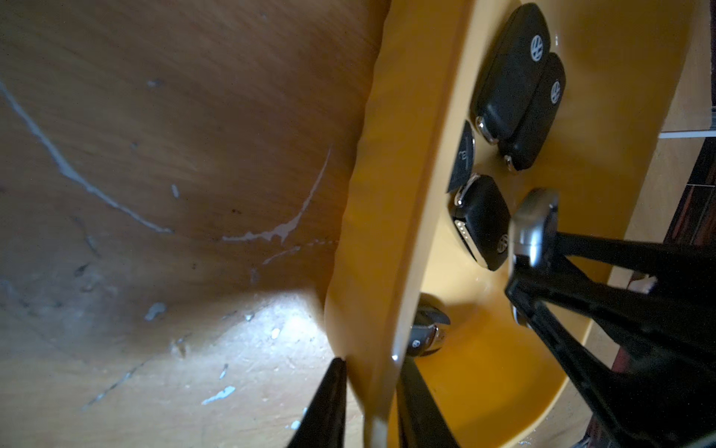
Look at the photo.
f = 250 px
Could you tell me the side and height adjustment to line the gripper up with the black car key near (520, 148)? Give it in inches. Format: JSON Count right and up as positive.
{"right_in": 3.6, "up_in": 2.3}

How far forward of the tool tip is the black car key near (520, 148), along the tool axis? Give it in inches. Format: JSON
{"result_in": 3.6}

